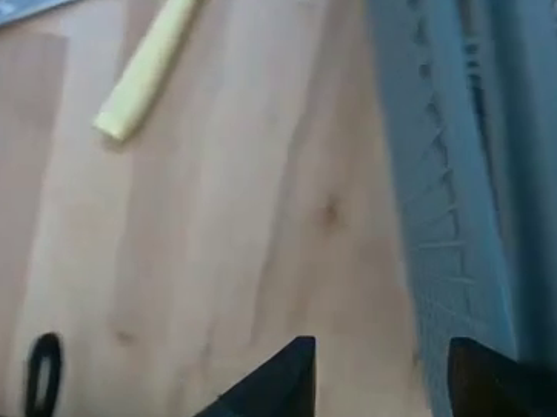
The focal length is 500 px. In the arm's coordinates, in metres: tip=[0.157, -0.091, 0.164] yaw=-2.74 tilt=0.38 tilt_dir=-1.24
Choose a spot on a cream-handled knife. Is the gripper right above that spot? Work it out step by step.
Cream-handled knife: at (151, 65)
Spot straight below the gripper: (334, 313)
Offset right in the image ≈ -0.110 m
Offset up in the image ≈ 0.150 m
Image right, in the arm's axes = (cos(yaw), sin(yaw)) = (cos(-2.74), sin(-2.74)) = (-0.920, -0.391)
Image up, in the arm's axes = (-sin(yaw), cos(yaw)) = (0.391, -0.920)
Move = offset right × image right + offset up × image up = -0.110 × (-0.920, -0.391) + 0.150 × (0.391, -0.920) = (0.160, -0.095) m
New position = tip + move = (0.157, -0.091) + (0.160, -0.095) = (0.317, -0.186) m
Distance to move = √(0.160² + (-0.095)²) = 0.186 m
Lined up (within 0.02 m)? 0.186 ≥ 0.02, so no
